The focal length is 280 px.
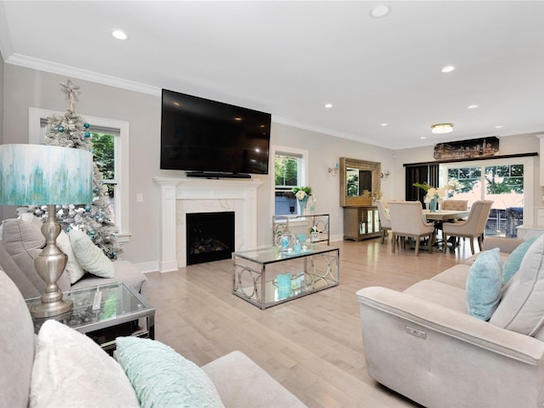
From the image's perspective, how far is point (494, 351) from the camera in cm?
114

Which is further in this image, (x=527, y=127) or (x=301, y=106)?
(x=527, y=127)

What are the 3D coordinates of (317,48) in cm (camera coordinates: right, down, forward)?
(48, -165, 295)

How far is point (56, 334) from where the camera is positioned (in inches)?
25.1

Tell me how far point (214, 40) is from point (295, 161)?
3570mm

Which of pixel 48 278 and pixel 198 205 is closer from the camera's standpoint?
pixel 48 278

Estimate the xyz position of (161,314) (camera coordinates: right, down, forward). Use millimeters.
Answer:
(-1030, 1029, 2584)

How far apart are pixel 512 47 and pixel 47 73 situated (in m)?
5.19

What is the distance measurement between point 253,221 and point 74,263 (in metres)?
3.23

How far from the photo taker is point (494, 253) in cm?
151

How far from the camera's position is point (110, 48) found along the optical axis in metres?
2.98

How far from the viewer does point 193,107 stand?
157 inches

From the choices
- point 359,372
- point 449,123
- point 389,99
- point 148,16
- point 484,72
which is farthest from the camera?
point 449,123

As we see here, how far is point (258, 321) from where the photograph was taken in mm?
2451

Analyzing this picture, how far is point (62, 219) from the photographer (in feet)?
9.50

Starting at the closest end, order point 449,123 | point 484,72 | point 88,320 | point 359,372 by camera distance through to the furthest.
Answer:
point 88,320
point 359,372
point 484,72
point 449,123

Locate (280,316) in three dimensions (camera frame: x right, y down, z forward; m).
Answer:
(0.07, 1.03, 2.55)

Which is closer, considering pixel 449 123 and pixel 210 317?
pixel 210 317

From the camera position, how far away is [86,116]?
3536 millimetres

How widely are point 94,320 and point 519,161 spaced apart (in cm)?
856

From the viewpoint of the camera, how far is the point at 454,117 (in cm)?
547

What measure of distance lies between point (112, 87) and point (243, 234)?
298 centimetres

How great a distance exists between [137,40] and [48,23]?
742 millimetres
